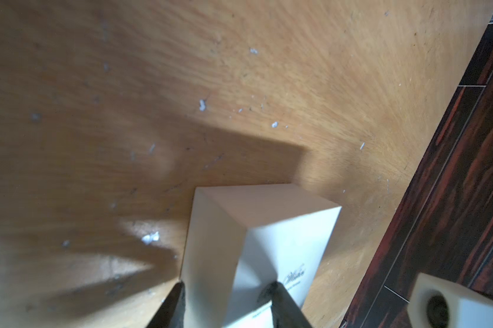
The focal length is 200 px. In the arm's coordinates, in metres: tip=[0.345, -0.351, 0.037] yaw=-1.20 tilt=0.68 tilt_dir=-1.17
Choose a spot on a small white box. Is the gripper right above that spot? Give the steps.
Small white box: at (259, 230)
Spot straight below the gripper: (220, 289)
Gap right in the image ~ 0.006 m
Gap up in the image ~ 0.040 m
Image right, in the arm's axes = (cos(yaw), sin(yaw)) = (cos(-1.20), sin(-1.20)) = (0.362, -0.932)
Image up, in the arm's axes = (-sin(yaw), cos(yaw)) = (0.932, 0.362)
Move = gap right * image right + gap up * image up = 0.006 * (0.362, -0.932) + 0.040 * (0.932, 0.362) = (0.039, 0.009) m
New position = tip + move = (0.345, -0.351) + (0.039, 0.009) = (0.384, -0.342) m
Distance to move = sqrt(0.039**2 + 0.009**2) = 0.040 m
Lined up (within 0.02 m)? 0.040 >= 0.02, so no
